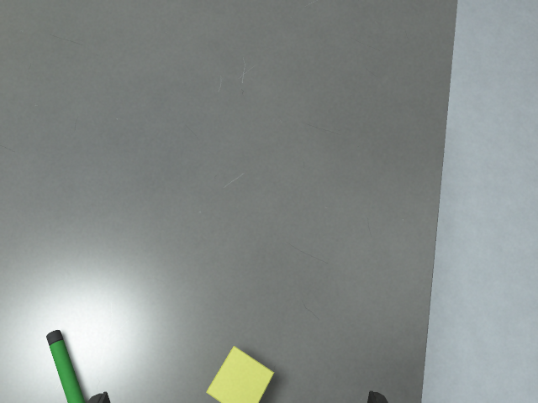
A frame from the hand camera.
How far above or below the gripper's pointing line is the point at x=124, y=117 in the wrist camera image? 0.018 m up
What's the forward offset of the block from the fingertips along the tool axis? 0.100 m
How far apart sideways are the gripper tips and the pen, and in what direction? 0.145 m left
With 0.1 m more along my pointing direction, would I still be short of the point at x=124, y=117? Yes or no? yes
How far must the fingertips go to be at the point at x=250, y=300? 0.208 m
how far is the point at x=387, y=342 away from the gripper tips 0.246 m
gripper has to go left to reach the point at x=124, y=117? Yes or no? yes
